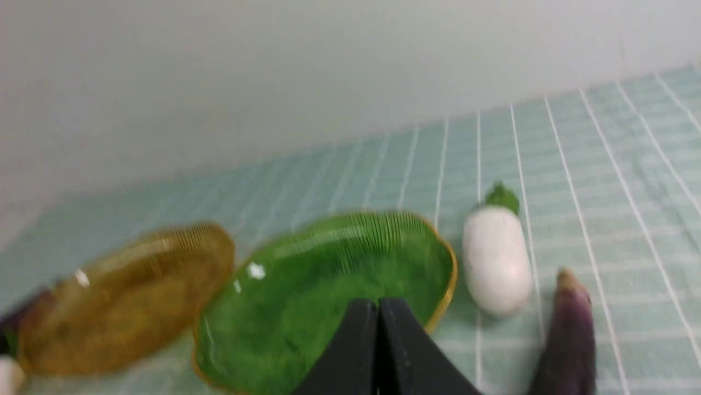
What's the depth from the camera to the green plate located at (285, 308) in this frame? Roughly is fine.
21 inches

